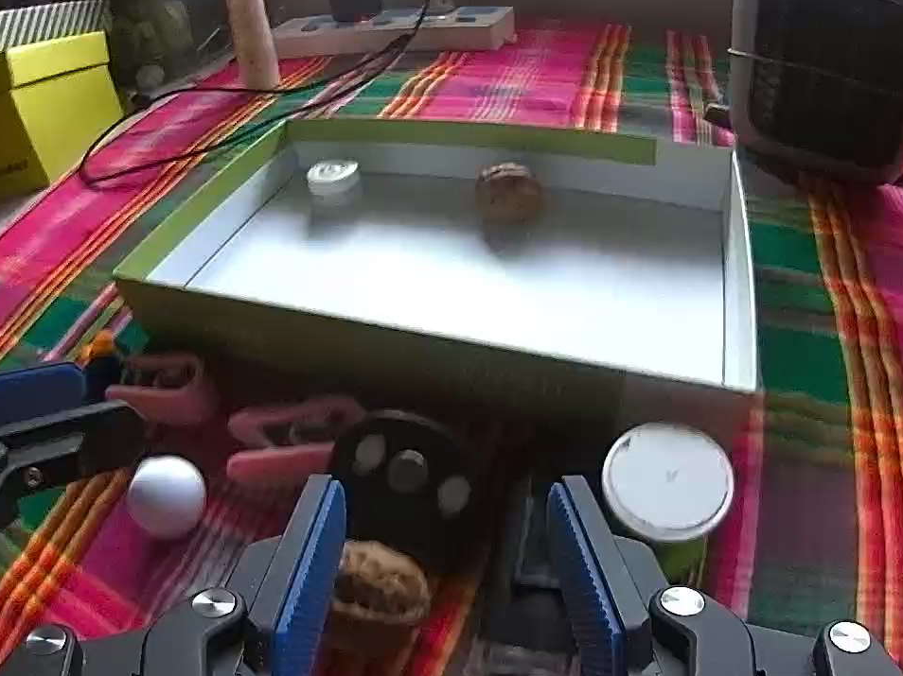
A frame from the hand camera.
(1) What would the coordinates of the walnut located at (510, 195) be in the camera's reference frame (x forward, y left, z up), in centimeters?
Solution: (24.9, -3.1, 6.6)
